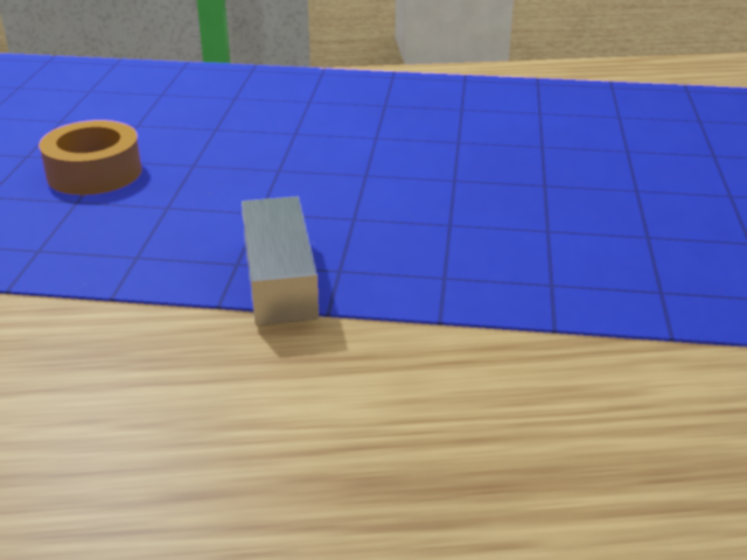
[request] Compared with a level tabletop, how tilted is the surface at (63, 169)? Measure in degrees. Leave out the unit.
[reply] 90
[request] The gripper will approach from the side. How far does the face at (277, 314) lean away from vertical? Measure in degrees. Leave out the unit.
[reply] 0
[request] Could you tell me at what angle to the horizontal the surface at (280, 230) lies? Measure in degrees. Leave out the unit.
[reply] 0
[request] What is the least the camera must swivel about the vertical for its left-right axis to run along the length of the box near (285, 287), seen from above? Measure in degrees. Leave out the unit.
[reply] 80
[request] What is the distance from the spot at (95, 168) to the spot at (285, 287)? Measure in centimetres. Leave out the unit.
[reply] 15.0
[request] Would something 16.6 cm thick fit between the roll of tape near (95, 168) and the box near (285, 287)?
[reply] Nope.
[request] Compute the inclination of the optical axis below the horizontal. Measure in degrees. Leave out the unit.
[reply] 33
